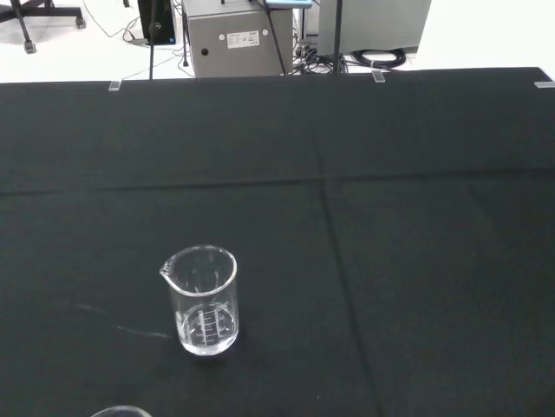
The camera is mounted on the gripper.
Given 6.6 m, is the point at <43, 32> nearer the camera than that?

Yes

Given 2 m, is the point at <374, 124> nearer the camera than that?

Yes

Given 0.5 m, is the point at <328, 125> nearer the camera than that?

No

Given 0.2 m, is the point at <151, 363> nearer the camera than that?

No

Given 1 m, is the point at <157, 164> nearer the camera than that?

Yes

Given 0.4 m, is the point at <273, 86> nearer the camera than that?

No

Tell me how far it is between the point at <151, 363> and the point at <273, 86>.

Roughly 0.608 m

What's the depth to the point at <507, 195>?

Roughly 0.751 m

